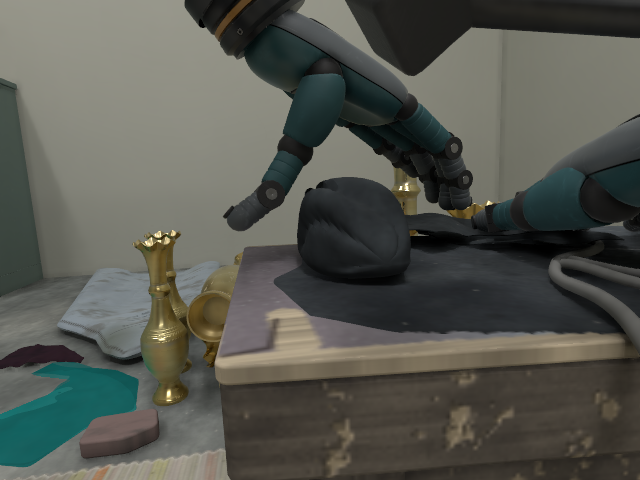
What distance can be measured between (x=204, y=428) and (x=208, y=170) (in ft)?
4.289

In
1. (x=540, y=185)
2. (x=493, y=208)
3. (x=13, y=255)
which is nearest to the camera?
(x=540, y=185)

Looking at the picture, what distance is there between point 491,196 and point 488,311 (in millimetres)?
1974

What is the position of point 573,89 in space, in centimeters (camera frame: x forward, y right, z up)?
(142.6, 94.9, 56.4)

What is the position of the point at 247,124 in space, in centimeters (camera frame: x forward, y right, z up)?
(168.8, -32.1, 51.2)

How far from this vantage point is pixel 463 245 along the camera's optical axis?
24.1 centimetres

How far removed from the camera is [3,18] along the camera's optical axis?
1.494 meters

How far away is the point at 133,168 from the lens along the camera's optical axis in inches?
64.63

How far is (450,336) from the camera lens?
4.34 inches

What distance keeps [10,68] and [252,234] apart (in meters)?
1.160

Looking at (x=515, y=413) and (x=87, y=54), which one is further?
(x=87, y=54)

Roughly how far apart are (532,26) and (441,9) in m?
0.023

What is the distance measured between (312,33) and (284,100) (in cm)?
157.5

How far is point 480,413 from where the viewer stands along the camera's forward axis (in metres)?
0.105

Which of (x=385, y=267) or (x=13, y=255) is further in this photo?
(x=13, y=255)

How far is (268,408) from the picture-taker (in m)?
0.101

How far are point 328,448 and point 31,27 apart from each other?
79.87 inches

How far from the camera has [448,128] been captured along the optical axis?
1.830 metres

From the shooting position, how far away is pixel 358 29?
170.4 centimetres

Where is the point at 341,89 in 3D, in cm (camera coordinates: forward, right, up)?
(22.0, 1.2, 8.7)

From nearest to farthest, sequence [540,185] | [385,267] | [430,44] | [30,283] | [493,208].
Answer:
[430,44]
[385,267]
[540,185]
[493,208]
[30,283]

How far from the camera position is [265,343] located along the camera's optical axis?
0.111 m
